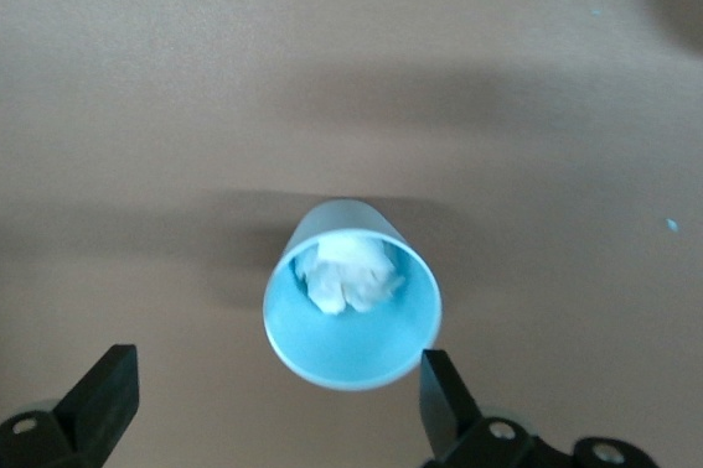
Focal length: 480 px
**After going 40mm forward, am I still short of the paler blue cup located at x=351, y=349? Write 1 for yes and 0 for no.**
1

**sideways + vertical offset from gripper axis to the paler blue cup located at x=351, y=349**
right 31mm, down 22mm

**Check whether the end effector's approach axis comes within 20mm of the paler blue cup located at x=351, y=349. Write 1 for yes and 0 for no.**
0

